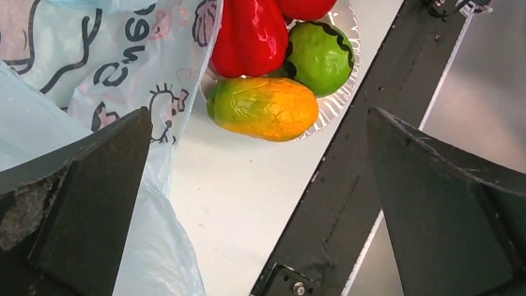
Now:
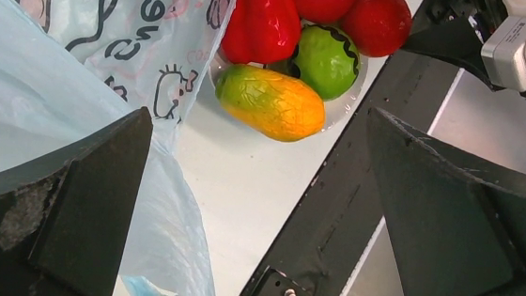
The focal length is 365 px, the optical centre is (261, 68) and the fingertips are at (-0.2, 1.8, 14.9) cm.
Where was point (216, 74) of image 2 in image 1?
[207, 92]
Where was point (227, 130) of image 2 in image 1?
[225, 140]
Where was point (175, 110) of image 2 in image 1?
[168, 132]
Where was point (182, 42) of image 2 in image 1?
[170, 61]
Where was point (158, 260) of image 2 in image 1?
out of view
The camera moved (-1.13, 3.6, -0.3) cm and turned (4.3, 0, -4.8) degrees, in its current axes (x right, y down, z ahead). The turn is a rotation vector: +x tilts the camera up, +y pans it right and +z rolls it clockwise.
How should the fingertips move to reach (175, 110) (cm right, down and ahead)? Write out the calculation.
Same point in image 1: (168, 132)
Lens distortion: small
With the camera's turn undone = (168, 132) rotated by (-4.3, 0, 4.8) degrees = (160, 152)
Disparity in y = 152 − 110 = 42 px
Pixels from centre = 152 − 68 = 84 px
Depth = (focal length × move down − pixels from centre × move ahead) / disparity = (365 × 3.6 − 84 × (-0.3)) / 42 = (1314 − (-25.2)) / 42 = 1339.2 / 42 = 31.9 cm
Right of the camera = (x − centre x) × depth / focal length = (175 − 261) × 31.9 / 365 = -7.5 cm
Down from the camera = (y − centre y) × depth / focal length = (110 − 68) × 31.9 / 365 = 3.7 cm
Offset = (right, down, depth) − fingertips = (-7.5, 3.7, 31.9) − (-0.2, 1.8, 14.9) = (-7.3, 1.9, 17.0) cm
Would closing now pinch that exact spot? no
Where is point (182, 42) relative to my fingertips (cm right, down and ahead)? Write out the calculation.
Same point in image 1: (170, 61)
Lens distortion: small
With the camera's turn undone = (170, 61) rotated by (-4.3, 0, 4.8) degrees = (170, 81)
Disparity in y = 81 − 42 = 39 px
Pixels from centre = 81 − 68 = 13 px
Depth = (focal length × move down − pixels from centre × move ahead) / disparity = (365 × 3.6 − 13 × (-0.3)) / 39 = (1314 − (-3.9)) / 39 = 1317.9 / 39 = 33.8 cm
Right of the camera = (x − centre x) × depth / focal length = (182 − 261) × 33.8 / 365 = -7.3 cm
Down from the camera = (y − centre y) × depth / focal length = (42 − 68) × 33.8 / 365 = -2.4 cm
Offset = (right, down, depth) − fingertips = (-7.3, -2.4, 33.8) − (-0.2, 1.8, 14.9) = (-7.1, -4.2, 18.9) cm
Would closing now pinch that exact spot? no
